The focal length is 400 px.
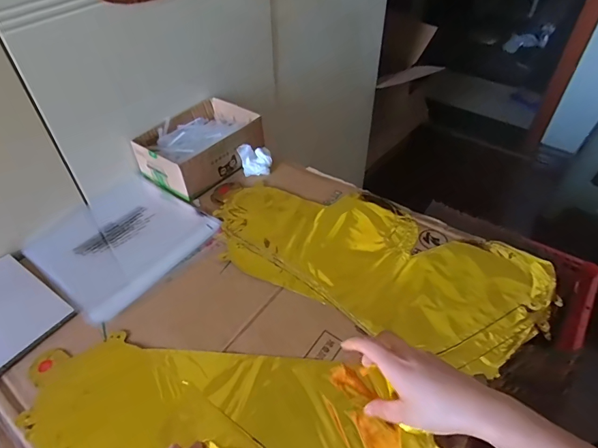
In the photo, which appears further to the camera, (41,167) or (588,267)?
(588,267)

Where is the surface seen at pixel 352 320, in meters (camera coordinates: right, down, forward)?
(0.062, 0.113, 0.471)

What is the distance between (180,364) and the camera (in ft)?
1.395

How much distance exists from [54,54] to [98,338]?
44.0 cm

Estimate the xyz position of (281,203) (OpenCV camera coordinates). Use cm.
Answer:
(-2.8, -3.0, 60.4)

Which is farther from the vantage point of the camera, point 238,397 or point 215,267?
point 215,267

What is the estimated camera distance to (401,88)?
78.63 inches

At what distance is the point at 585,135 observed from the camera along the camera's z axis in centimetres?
202.9

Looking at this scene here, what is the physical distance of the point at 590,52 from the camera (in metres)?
2.295

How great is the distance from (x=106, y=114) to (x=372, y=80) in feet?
3.084

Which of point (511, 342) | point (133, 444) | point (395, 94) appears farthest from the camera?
point (395, 94)

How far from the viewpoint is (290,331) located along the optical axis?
462 mm

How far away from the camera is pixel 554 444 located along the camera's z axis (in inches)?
12.42

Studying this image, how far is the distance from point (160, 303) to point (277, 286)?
14.7 cm

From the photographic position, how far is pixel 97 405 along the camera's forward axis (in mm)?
398

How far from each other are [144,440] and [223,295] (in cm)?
17.6

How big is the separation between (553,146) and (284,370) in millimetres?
2299

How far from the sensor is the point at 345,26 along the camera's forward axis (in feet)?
4.489

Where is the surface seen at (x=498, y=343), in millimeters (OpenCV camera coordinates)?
(222, 134, 457)

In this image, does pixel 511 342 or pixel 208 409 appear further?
pixel 511 342

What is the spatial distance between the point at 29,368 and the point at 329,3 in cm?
137.0

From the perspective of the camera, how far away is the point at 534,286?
510mm

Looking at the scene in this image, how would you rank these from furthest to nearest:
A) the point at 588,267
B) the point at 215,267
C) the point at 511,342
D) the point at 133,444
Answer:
the point at 588,267 → the point at 215,267 → the point at 511,342 → the point at 133,444
